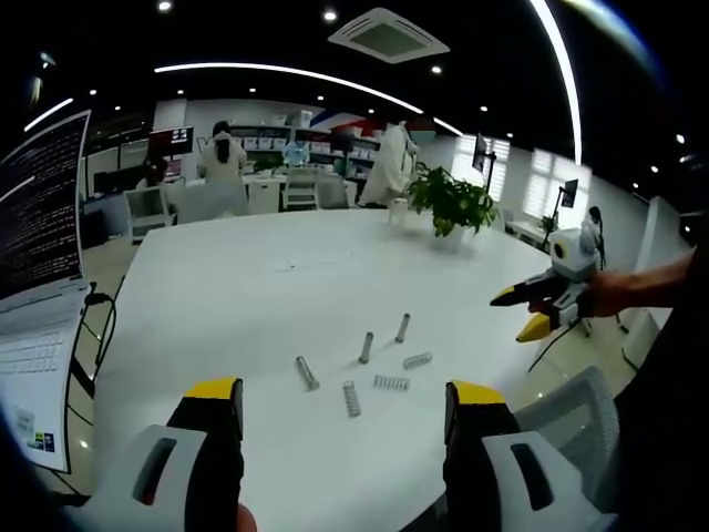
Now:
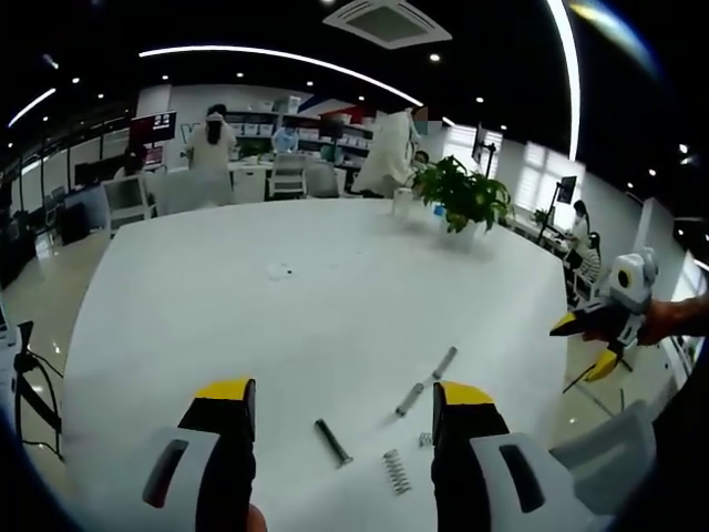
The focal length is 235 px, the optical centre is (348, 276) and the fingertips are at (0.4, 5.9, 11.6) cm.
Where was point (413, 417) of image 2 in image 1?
[372, 365]
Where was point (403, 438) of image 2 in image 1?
[361, 378]
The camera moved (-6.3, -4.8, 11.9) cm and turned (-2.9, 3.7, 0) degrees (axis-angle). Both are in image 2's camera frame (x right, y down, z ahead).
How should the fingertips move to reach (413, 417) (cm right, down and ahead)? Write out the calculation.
Same point in image 1: (372, 365)
Lens distortion: too large to triangulate
Depth by eye ~ 24.1 cm
Right of the camera ~ 7.9 cm
Down from the camera ~ 17.1 cm
Offset = (right, down, depth) - fingertips = (7.9, 17.1, 24.1) - (0.4, 5.9, 11.6) = (7.5, 11.2, 12.5) cm
Between the fingers? no
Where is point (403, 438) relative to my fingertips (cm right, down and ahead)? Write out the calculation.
Same point in image 1: (361, 378)
Lens distortion: too large to triangulate
Depth by eye ~ 21.6 cm
Right of the camera ~ 6.3 cm
Down from the camera ~ 18.4 cm
Offset = (right, down, depth) - fingertips = (6.3, 18.4, 21.6) - (0.4, 5.9, 11.6) = (5.9, 12.5, 10.0) cm
Between the fingers? no
